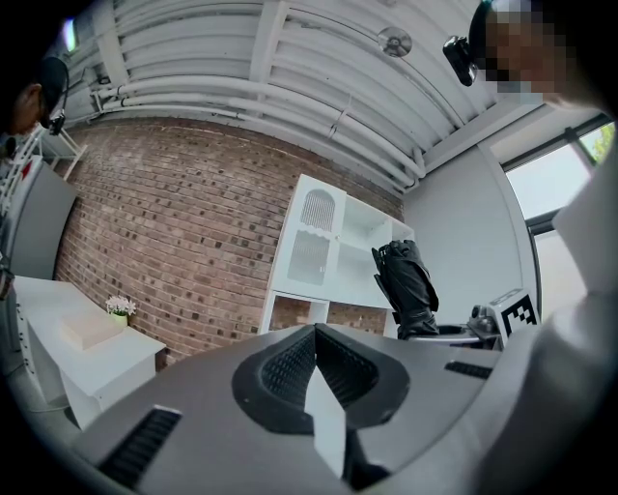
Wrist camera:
1. What depth does the camera see the point at <240, 320> at?
77.6 centimeters
2. Is it the case that the point at <288, 327> is closer to the camera than the point at <277, 215>? Yes or no?
Yes
3. Where along the depth axis is the point at <430, 260>, counting from the camera?
108.7 centimeters
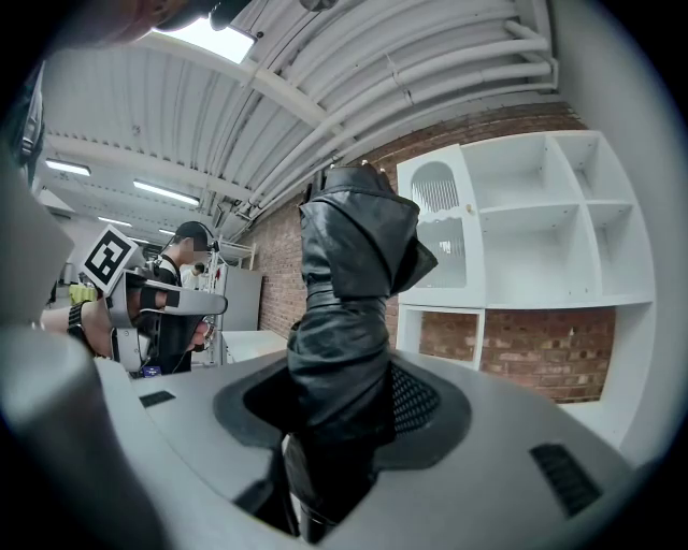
4. What depth does the camera see the point at <353, 280> at?
8.7 centimeters
5. Is it the case that the point at <225, 153> is closer to the camera than the point at <268, 235>? Yes or no?
Yes
6. Where along the depth axis is the point at <297, 288>, counting from the camera?
156.0 centimeters
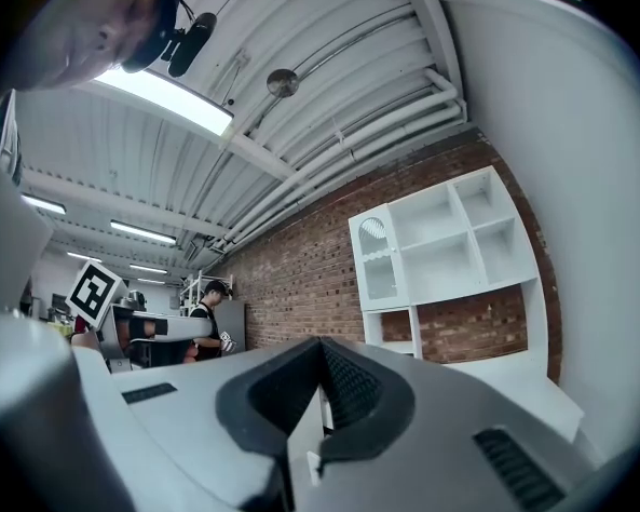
7. What depth does the camera see the point at <386, 165> at?
131.5 centimeters
8. Is it the case that the point at <296, 139> is closer to the camera than the point at <437, 353>? Yes or no?
No
9. Where along the depth axis is the point at <468, 282>, counting from the camera?
74.3 centimeters
